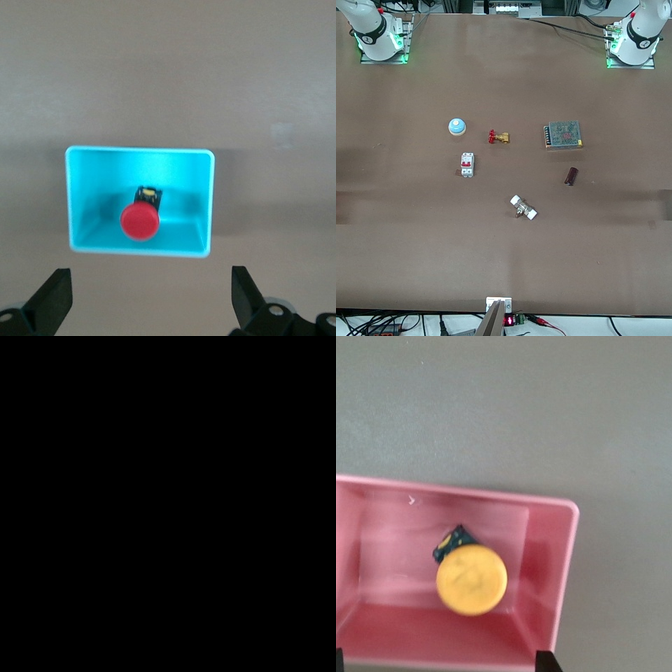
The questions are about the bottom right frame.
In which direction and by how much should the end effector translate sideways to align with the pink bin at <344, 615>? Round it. Left: 7 cm.
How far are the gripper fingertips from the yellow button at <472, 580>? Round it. Approximately 4 cm.
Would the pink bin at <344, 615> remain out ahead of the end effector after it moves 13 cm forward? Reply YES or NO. NO.
